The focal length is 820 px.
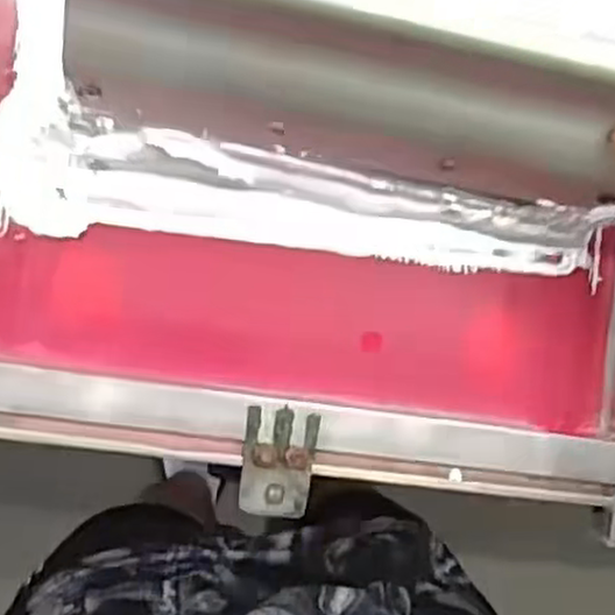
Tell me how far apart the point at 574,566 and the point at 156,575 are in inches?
27.14

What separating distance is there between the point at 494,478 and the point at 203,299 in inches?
7.82

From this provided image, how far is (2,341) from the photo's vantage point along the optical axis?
0.46m

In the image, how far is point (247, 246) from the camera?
48.3 centimetres

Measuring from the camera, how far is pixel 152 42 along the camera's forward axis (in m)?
0.40

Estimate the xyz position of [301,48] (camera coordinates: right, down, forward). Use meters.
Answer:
(-0.003, -0.132, 0.412)

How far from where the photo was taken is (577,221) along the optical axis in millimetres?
464

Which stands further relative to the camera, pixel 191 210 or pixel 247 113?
pixel 191 210

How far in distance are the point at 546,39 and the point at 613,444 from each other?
25.4 cm

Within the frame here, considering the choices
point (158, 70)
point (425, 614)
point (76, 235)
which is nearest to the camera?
point (158, 70)

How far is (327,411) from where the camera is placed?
0.46m

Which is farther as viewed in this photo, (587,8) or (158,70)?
(587,8)

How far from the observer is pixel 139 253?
0.47 metres

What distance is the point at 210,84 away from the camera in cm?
41.5

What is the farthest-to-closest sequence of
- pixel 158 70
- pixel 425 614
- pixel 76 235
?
pixel 425 614 > pixel 76 235 > pixel 158 70

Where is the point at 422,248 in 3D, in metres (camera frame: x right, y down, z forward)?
(0.070, -0.036, 0.493)

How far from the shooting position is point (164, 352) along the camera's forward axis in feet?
1.56

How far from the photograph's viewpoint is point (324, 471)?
464 mm

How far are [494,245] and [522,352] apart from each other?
6.8 centimetres

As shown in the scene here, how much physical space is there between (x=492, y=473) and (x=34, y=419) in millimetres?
257

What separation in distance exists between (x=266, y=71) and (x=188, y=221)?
10.5 cm

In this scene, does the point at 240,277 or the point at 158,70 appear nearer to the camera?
the point at 158,70

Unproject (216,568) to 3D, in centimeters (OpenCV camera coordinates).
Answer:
(-5.8, 16.5, 53.2)
